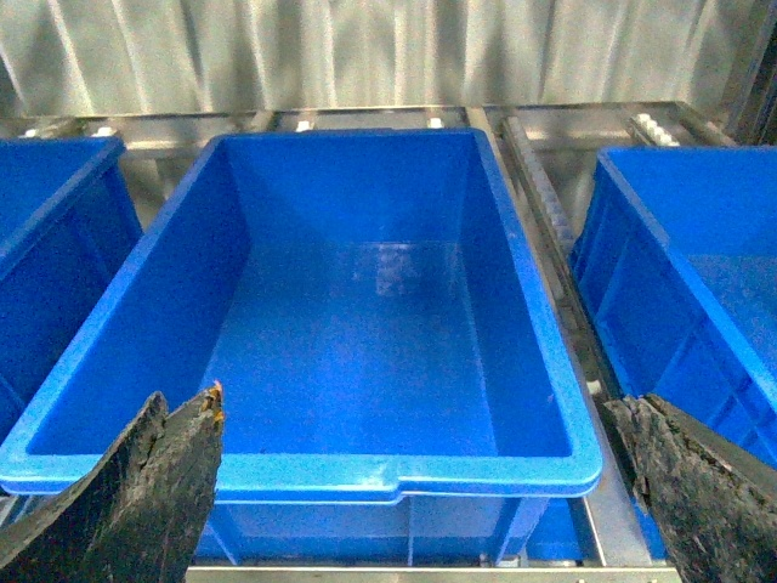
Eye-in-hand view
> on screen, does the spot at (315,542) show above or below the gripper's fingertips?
below
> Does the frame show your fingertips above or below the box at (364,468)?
above
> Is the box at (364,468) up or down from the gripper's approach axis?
down
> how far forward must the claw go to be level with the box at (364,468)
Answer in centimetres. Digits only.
11.0
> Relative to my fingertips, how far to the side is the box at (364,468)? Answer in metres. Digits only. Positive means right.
-0.022
